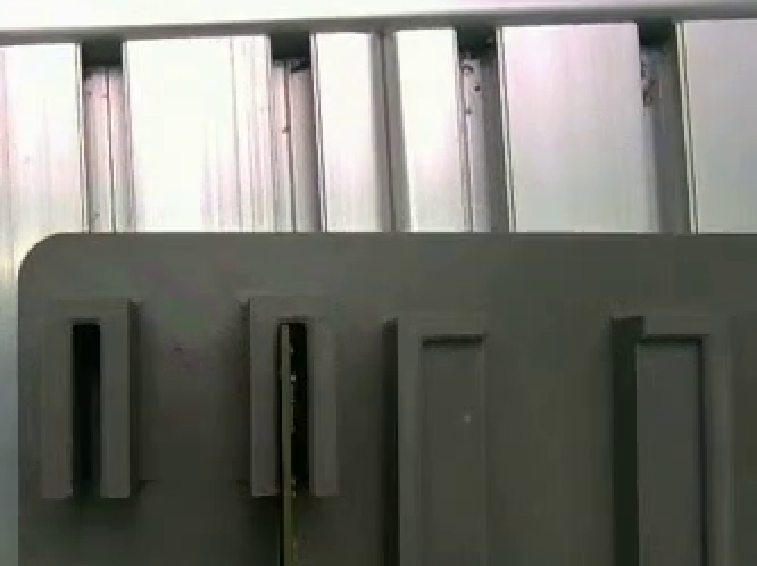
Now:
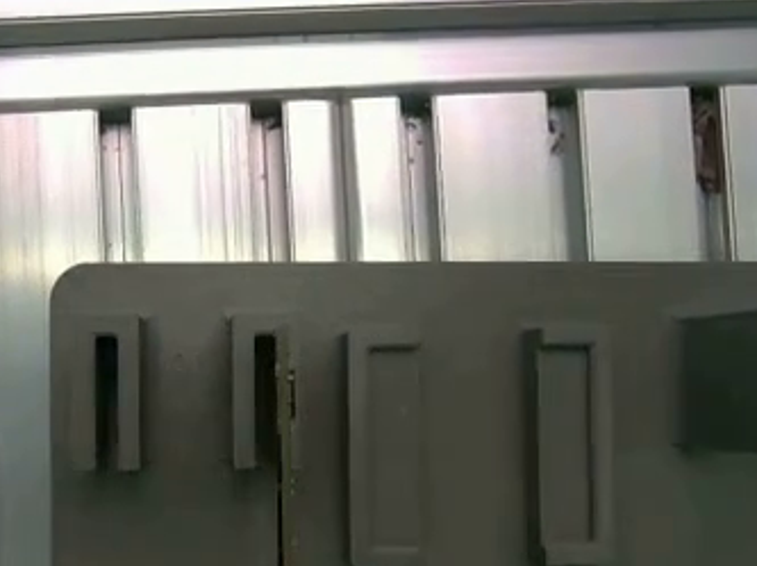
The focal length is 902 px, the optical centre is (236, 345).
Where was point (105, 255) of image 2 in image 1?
[89, 225]
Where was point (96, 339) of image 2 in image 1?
[73, 328]
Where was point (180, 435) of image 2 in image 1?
[183, 451]
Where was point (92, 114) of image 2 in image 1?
[73, 49]
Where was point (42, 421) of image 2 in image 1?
[9, 433]
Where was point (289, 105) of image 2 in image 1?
[320, 39]
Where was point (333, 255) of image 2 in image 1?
[374, 225]
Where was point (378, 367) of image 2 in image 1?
[434, 364]
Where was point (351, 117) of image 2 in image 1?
[395, 54]
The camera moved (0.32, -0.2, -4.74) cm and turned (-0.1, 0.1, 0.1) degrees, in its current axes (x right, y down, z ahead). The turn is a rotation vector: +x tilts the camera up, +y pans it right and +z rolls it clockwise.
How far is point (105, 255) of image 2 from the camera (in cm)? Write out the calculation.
Same point in image 1: (89, 225)
Lens distortion: small
Without the rotation = (89, 225) rotated by (0.1, -0.1, -0.1) degrees = (87, 224)
Shift in y = 224 - 255 = -31 px
Pixels from centre = 224 - 345 = -121 px
Depth = (focal length * move down - pixels from centre * move ahead) / shift = (902 * (-0.2) - (-121) * (-4.74)) / (-31) = (-180.4 - 573.54) / (-31) = -753.94 / (-31) = 24.3 cm
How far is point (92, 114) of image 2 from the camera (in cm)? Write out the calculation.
Same point in image 1: (73, 49)
Lens distortion: small
Without the rotation = (73, 49) rotated by (0.1, -0.1, -0.1) degrees = (71, 47)
Shift in y = 47 - 114 = -67 px
Pixels from centre = 47 - 345 = -298 px
Depth = (focal length * move down - pixels from centre * move ahead) / shift = (902 * (-0.2) - (-298) * (-4.74)) / (-67) = (-180.4 - 1412.52) / (-67) = -1592.92 / (-67) = 23.8 cm
